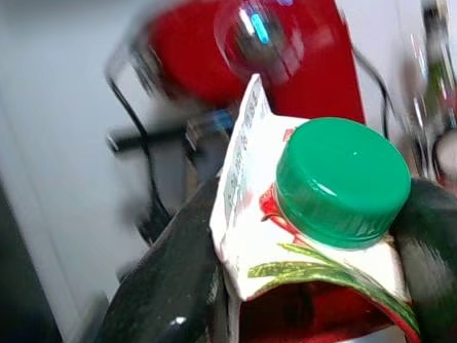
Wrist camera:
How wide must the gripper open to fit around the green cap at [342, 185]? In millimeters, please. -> 25 mm
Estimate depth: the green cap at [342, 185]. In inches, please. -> 3.0 in
